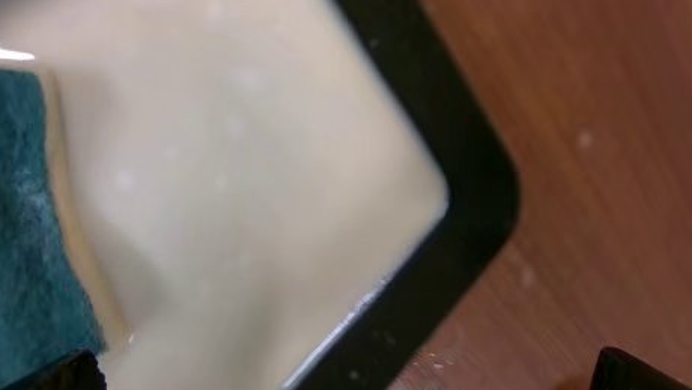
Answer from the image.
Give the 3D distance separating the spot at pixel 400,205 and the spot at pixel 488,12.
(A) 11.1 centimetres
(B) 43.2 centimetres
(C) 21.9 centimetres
(A) 11.1 centimetres
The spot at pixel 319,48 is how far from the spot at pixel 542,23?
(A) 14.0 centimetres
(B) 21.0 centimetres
(A) 14.0 centimetres
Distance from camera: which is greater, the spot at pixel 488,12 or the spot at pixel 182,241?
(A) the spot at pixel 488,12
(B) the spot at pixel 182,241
(A) the spot at pixel 488,12
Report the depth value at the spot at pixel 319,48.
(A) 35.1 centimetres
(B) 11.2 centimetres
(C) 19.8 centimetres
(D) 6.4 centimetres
(C) 19.8 centimetres
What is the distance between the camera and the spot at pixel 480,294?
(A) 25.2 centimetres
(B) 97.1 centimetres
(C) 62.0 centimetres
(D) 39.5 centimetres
(A) 25.2 centimetres
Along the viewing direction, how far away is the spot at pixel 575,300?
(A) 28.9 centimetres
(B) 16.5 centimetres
(A) 28.9 centimetres
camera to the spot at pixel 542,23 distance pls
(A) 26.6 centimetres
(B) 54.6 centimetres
(A) 26.6 centimetres
